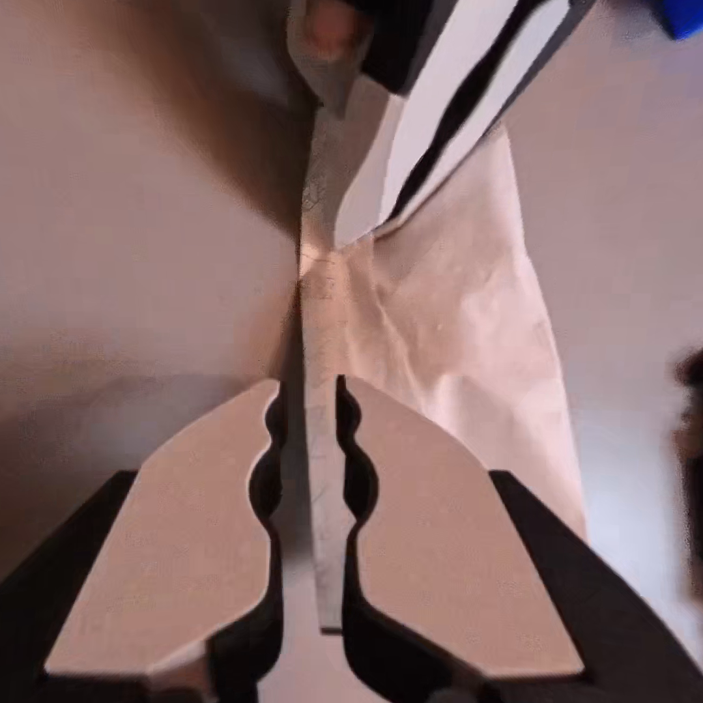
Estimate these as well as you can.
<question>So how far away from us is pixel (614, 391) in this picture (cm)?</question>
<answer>Somewhere near 23.1 cm.</answer>
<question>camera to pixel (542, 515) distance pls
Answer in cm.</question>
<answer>Roughly 8.6 cm.</answer>
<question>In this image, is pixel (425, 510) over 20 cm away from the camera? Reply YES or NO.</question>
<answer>NO.</answer>
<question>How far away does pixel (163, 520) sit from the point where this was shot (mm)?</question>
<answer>About 80 mm from the camera.</answer>
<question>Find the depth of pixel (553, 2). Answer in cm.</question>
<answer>I'd estimate 16.1 cm.</answer>
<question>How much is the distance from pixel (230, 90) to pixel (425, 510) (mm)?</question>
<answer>About 160 mm.</answer>
